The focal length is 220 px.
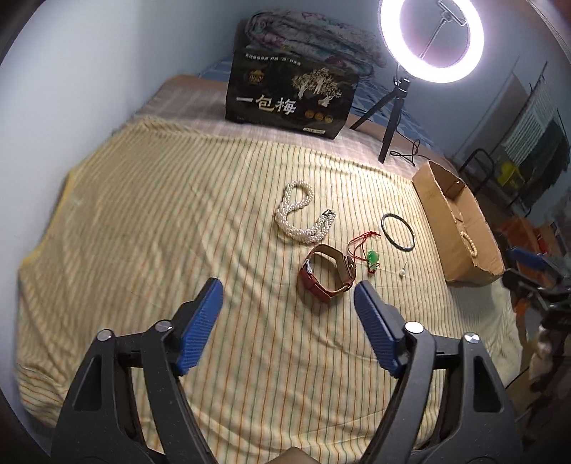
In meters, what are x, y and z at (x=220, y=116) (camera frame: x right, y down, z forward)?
(-0.127, -0.211, 0.377)

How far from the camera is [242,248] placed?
23.3 cm

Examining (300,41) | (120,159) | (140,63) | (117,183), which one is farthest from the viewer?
(300,41)

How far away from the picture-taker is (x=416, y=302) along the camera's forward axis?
252mm

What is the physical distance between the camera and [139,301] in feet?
0.548

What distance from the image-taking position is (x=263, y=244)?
24.3 centimetres

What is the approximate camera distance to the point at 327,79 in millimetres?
334

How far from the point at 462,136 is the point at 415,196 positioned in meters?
2.094

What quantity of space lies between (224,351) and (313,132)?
40.2 cm

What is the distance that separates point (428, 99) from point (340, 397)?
2120 millimetres

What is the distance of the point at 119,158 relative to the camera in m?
0.245

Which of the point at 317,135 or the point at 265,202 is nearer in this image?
the point at 265,202

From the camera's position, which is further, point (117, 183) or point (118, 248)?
point (117, 183)

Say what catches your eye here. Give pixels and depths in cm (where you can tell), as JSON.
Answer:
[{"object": "tiny pearl earring", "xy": [402, 272], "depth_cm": 27.2}, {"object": "striped yellow bedsheet", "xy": [161, 228], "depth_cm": 21.5}, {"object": "brown leather watch", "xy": [327, 273], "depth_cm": 24.5}, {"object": "thin black bangle", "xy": [398, 232]}, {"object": "cream bead bracelet", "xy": [468, 245]}]

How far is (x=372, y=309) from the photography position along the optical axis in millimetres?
88

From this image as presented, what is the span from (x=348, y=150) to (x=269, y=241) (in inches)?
11.21

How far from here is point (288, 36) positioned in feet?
2.583

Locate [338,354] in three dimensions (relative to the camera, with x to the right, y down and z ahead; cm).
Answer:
(5.5, 13.3, 19.5)
